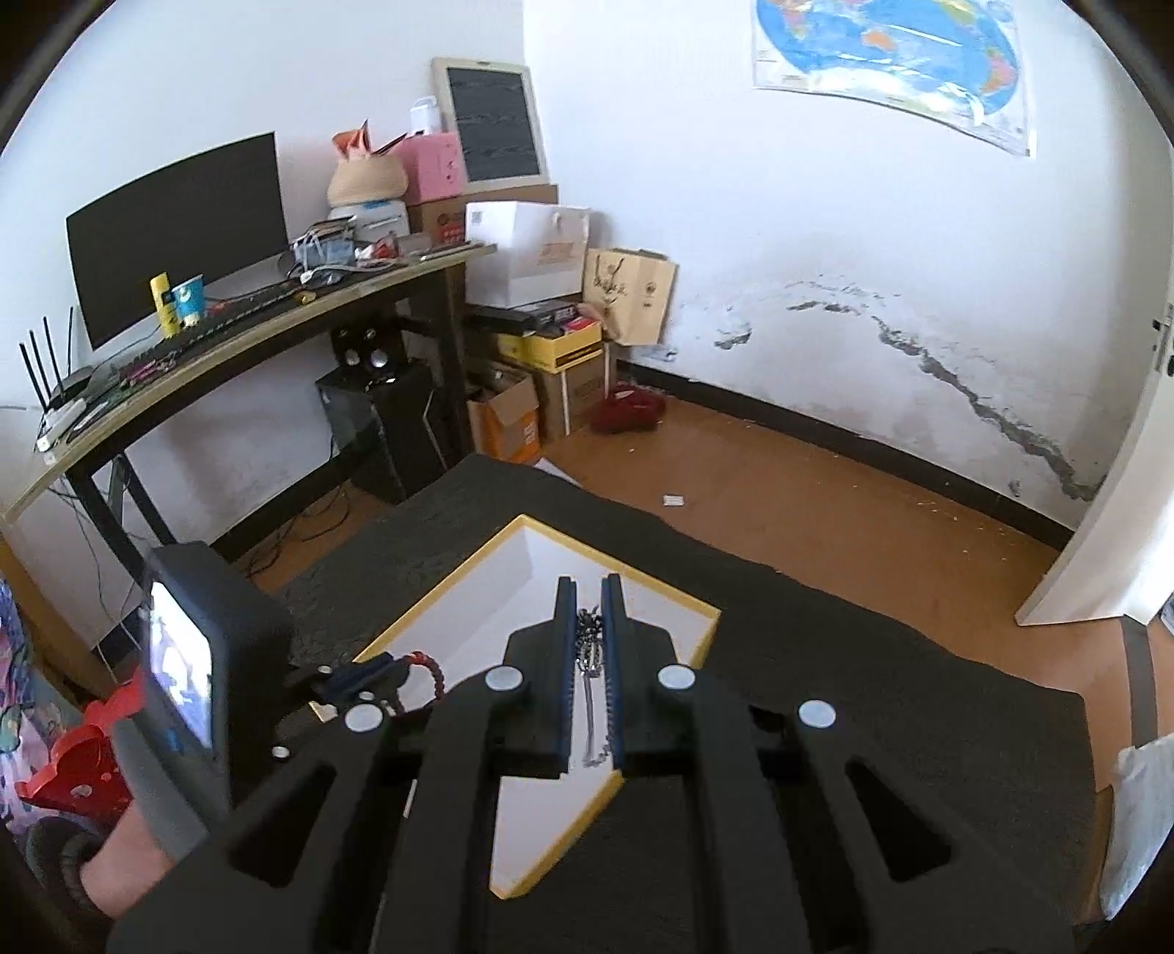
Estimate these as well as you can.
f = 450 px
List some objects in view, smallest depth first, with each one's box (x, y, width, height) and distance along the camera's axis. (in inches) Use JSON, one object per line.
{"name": "white cardboard box", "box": [357, 515, 363, 383], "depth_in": 18.8}
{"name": "pink box", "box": [391, 132, 76, 73], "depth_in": 42.5}
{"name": "black computer case", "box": [316, 361, 139, 142], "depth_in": 45.0}
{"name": "white cardboard box", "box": [465, 202, 124, 105], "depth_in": 51.4}
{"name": "brown paper bag", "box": [583, 250, 94, 96], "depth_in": 58.9}

